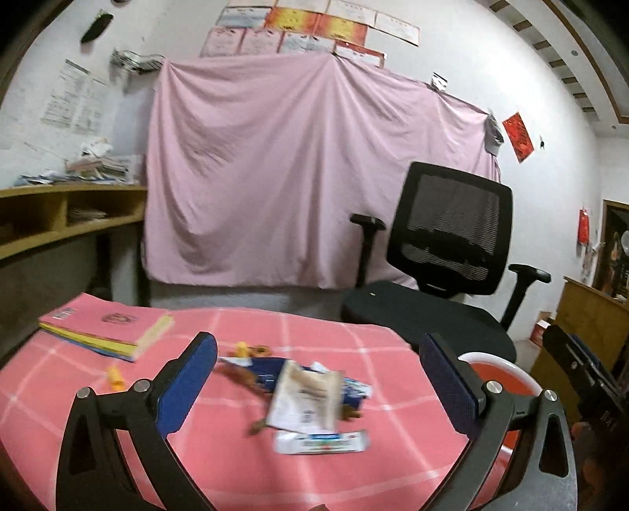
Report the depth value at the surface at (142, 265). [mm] 933 mm.
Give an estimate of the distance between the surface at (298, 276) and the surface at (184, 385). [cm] 100 cm.
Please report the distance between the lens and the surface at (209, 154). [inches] 35 in.
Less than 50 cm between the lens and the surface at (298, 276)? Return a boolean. False
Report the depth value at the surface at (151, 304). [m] 1.04 m.
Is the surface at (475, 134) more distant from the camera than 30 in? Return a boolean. True
